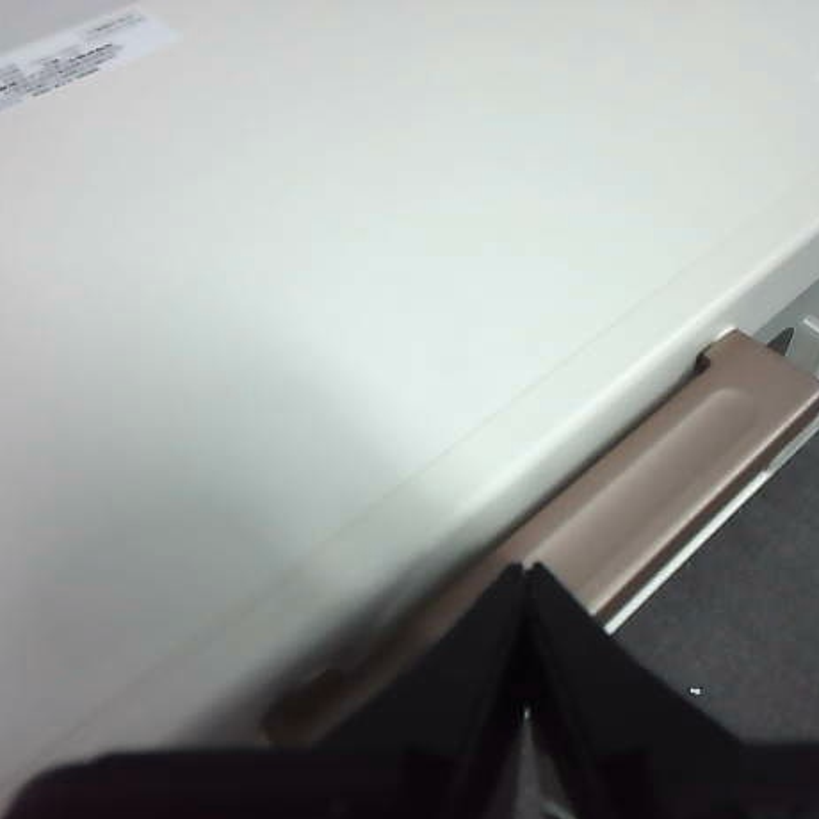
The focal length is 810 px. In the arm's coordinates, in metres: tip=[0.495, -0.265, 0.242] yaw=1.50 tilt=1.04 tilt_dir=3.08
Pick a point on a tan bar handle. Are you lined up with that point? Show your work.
Tan bar handle: at (604, 535)
Spot straight below the gripper: (532, 659)
Offset right in the picture ~ 0.014 m
Offset up in the picture ~ 0.030 m
Picture right, in the arm's axes = (cos(yaw), sin(yaw)) = (cos(1.50), sin(1.50)) = (0.071, 0.997)
Picture up, in the arm's axes = (-sin(yaw), cos(yaw)) = (-0.997, 0.071)
Move = offset right * picture right + offset up * picture up = 0.014 * (0.071, 0.997) + 0.030 * (-0.997, 0.071) = (-0.029, 0.016) m
Target = tip + move = (0.495, -0.265) + (-0.029, 0.016) = (0.466, -0.249) m
Distance to move = sqrt((-0.029)**2 + 0.016**2) = 0.033 m
Lined up (within 0.02 m)? 0.033 >= 0.02, so no
